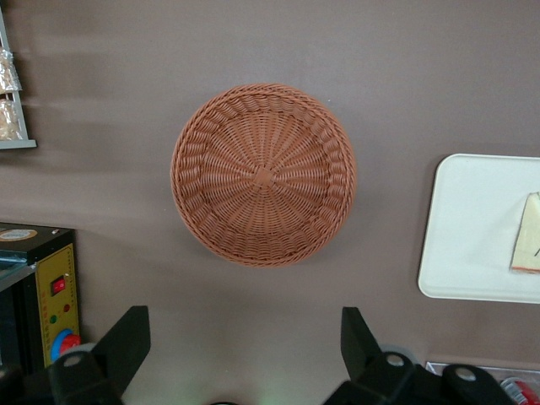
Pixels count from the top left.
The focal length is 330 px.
Verify: TCP axis passes within 4 cm of the round reddish-brown basket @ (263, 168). Answer yes or no.
=> no
If the end effector travels 20 cm straight along where it's pointed, does it stop short of the round reddish-brown basket? Answer yes or no.
=> yes
